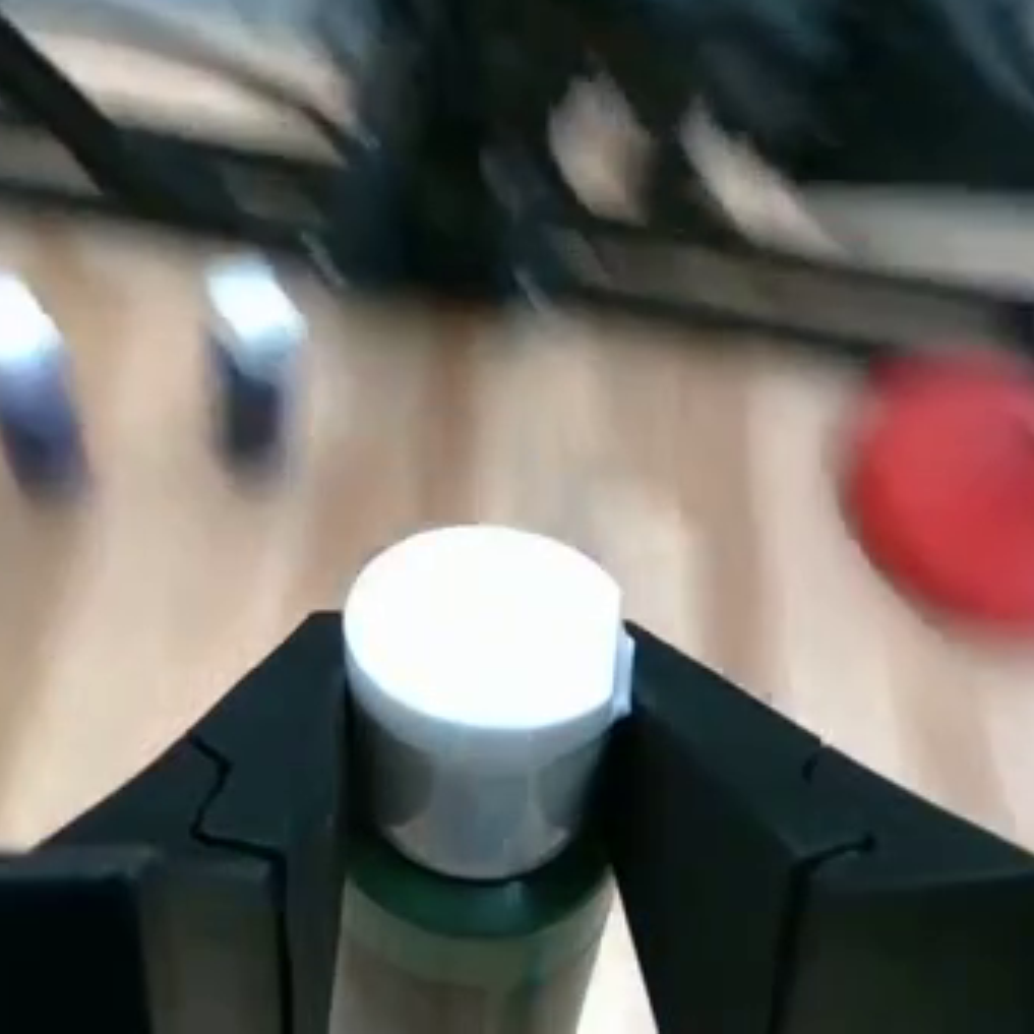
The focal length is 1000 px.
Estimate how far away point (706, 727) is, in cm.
7.8
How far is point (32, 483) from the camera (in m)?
0.421
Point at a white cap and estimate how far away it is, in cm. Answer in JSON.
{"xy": [486, 608], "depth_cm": 9.3}
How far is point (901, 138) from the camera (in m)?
0.248
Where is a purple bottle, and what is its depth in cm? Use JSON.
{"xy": [19, 349], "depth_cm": 35.1}
